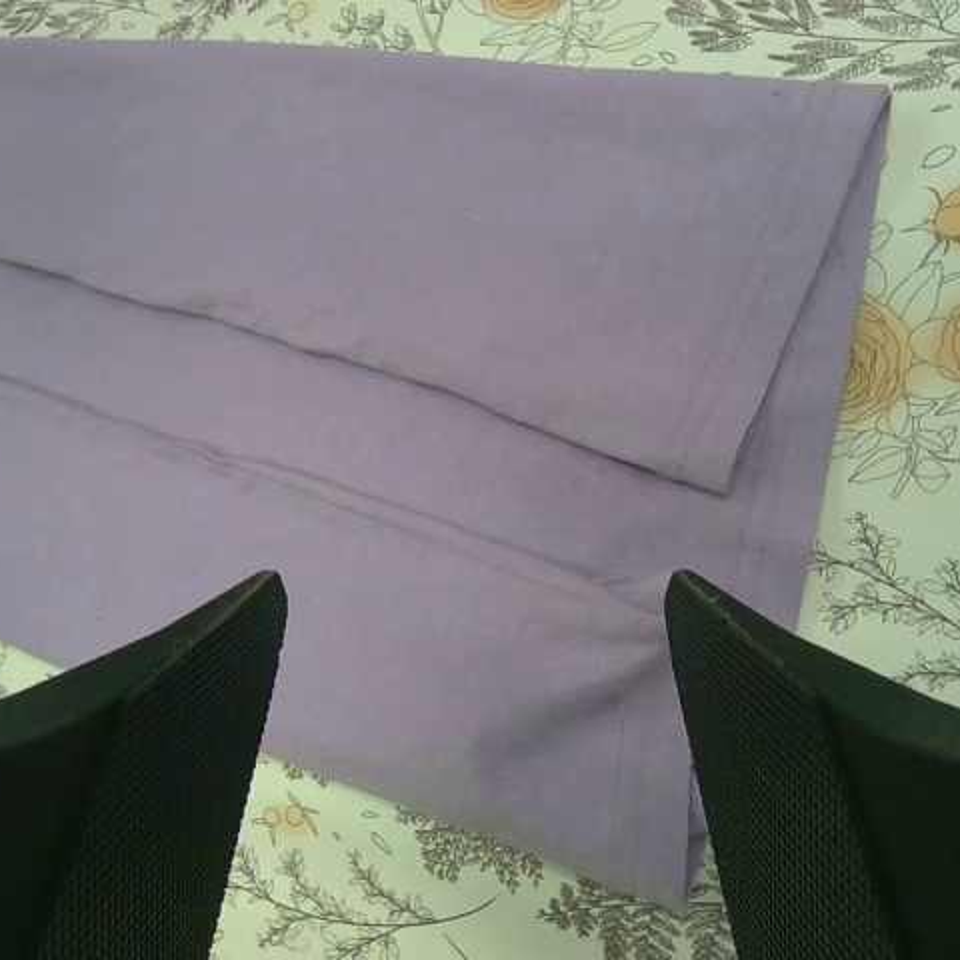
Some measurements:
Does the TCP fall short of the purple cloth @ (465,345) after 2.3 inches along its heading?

Yes.

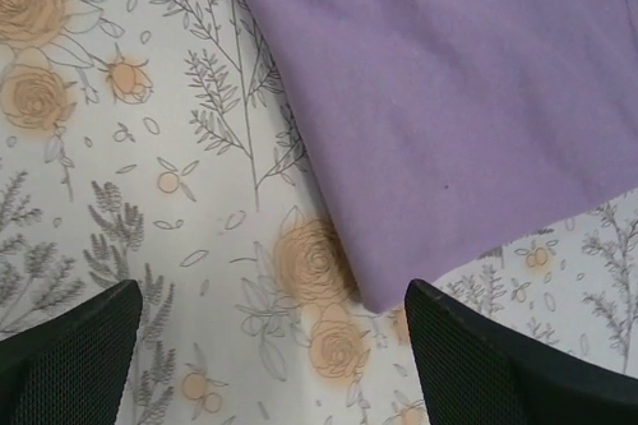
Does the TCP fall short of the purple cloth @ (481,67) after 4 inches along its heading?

Yes.

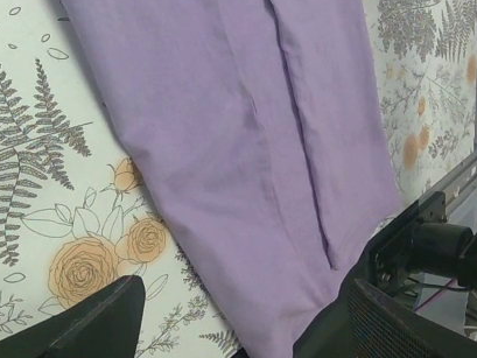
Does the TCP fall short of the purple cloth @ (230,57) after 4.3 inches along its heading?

Yes.

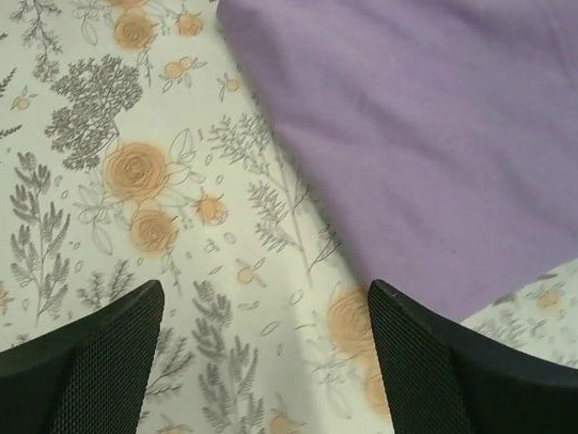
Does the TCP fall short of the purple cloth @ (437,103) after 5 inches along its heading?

Yes.

